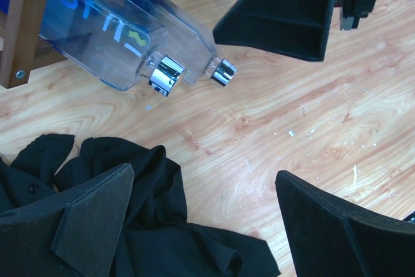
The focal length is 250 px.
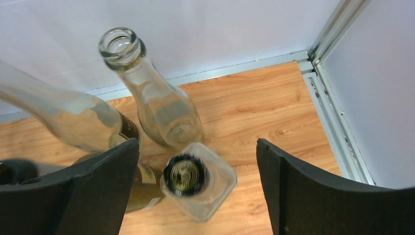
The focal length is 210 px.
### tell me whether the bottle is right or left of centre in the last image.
Left.

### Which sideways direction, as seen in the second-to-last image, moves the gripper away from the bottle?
Right.

